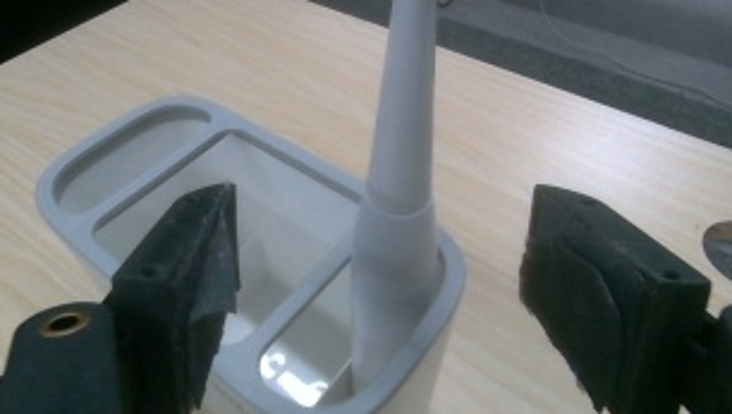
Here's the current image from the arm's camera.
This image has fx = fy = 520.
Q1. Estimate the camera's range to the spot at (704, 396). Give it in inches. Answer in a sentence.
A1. The estimated depth of the spot at (704, 396) from the camera is 2.7 inches.

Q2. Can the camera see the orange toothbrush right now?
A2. no

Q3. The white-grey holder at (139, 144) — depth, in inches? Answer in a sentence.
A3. The white-grey holder at (139, 144) lies at roughly 8.2 inches from the camera.

